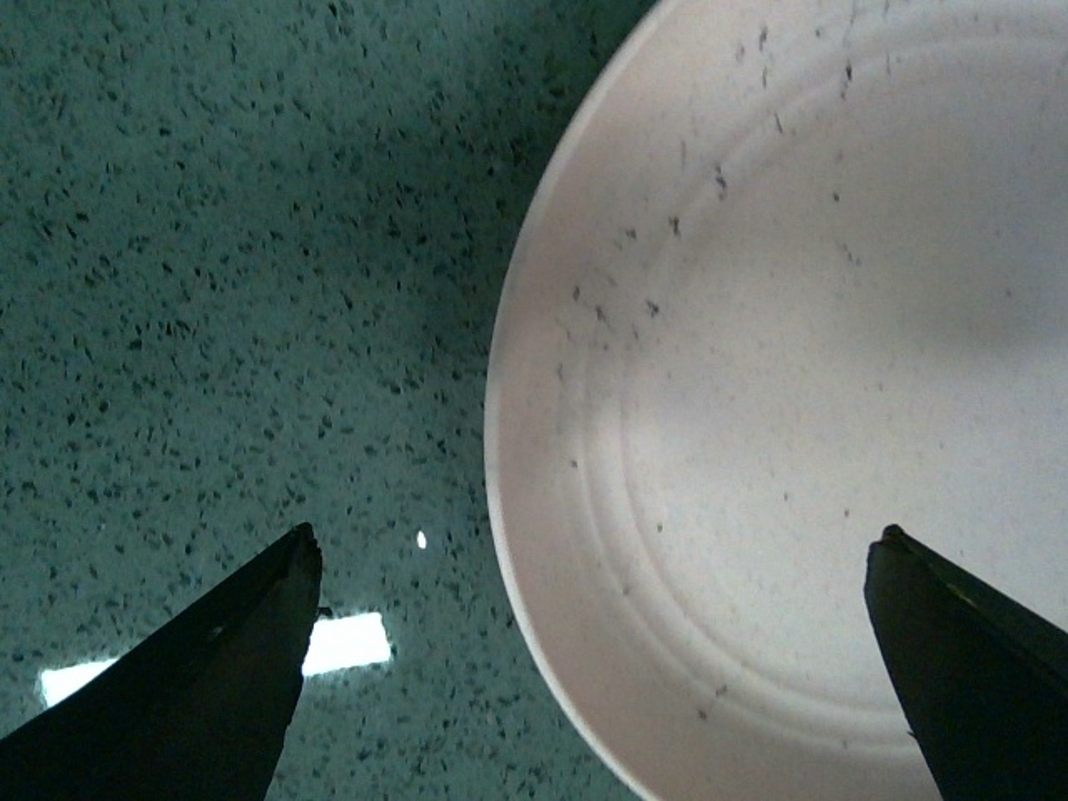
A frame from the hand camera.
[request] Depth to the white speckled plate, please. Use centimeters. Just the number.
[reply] 15.0
